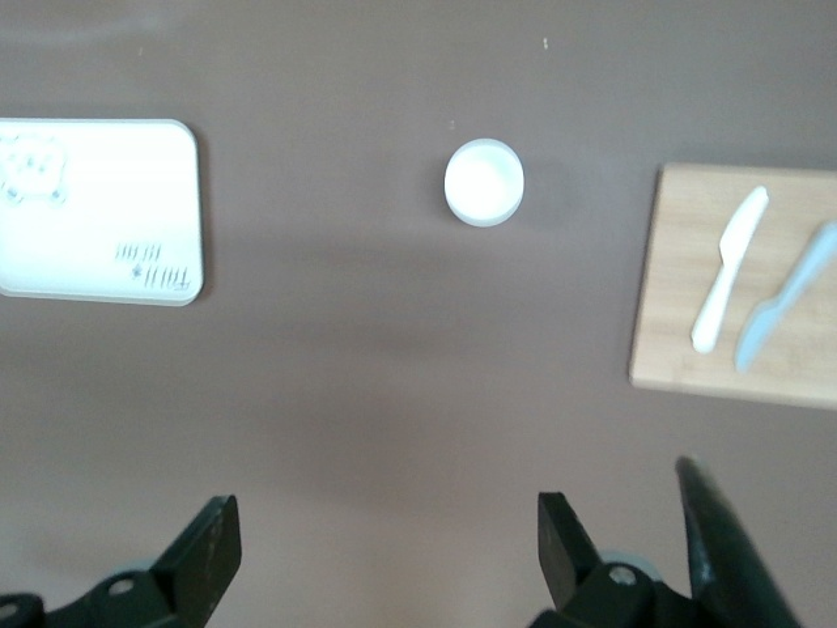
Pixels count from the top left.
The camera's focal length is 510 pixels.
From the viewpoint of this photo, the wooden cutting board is 54.4 cm away.
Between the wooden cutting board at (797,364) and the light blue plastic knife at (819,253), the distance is 12.0 cm.
